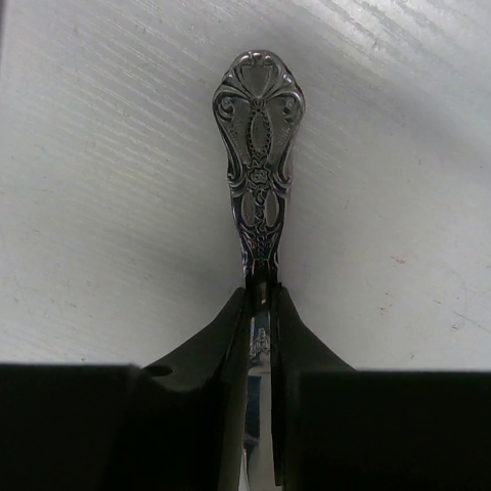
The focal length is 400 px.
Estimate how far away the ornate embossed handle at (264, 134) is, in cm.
11.5
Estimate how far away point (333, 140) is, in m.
0.12
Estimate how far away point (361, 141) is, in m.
0.12
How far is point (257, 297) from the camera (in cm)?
13.6
